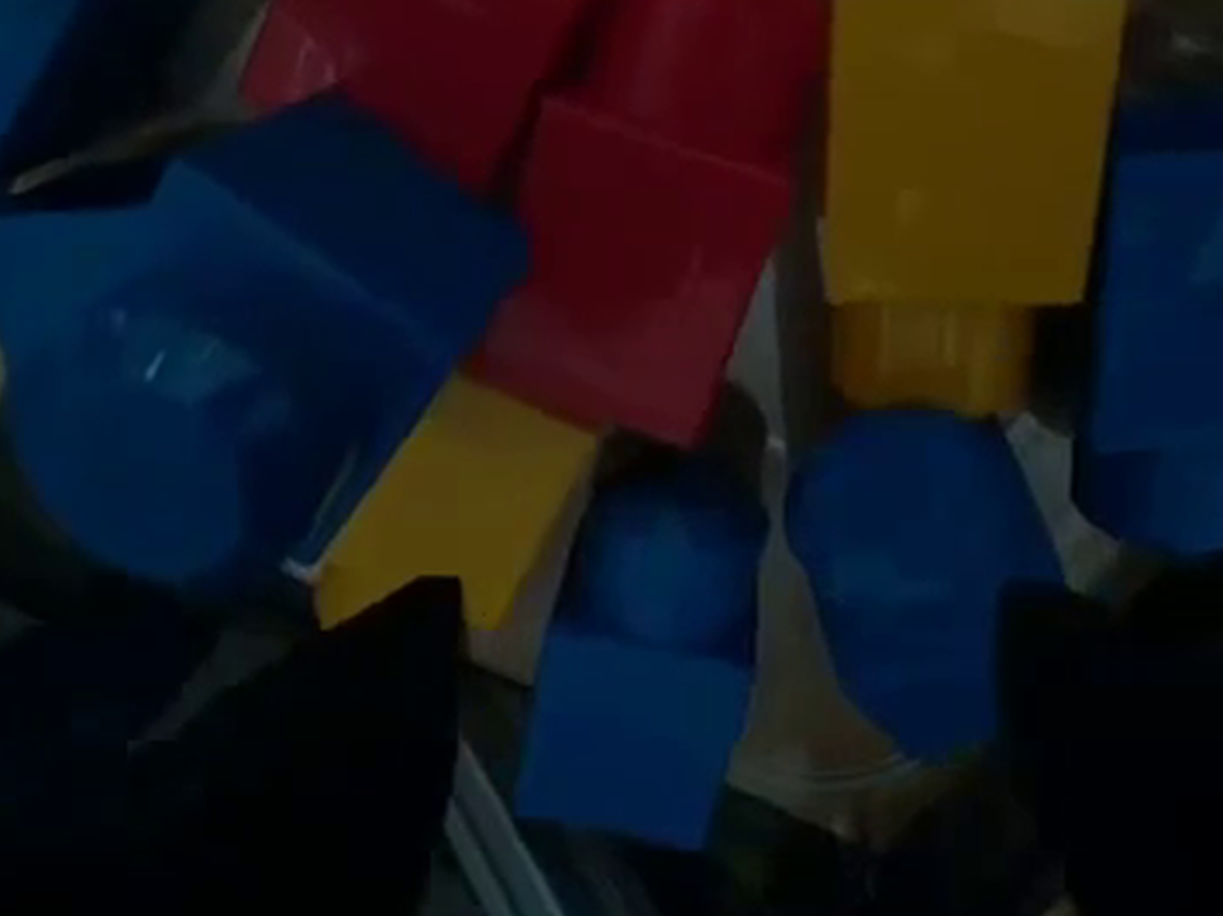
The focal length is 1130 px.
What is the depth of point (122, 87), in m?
0.163
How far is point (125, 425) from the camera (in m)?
0.090
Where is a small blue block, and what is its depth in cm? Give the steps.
Position in the image: (642, 693)
Edges: (550, 627), (749, 664)
Size in the image = √((749 - 550)² + (664 - 627)²) = 202 px
Actual size ≈ 3.0 cm
Distance = focal length × actual size / size in the image = 1130 × 3.0 / 202 = 16.8 cm
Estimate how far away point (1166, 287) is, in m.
0.132
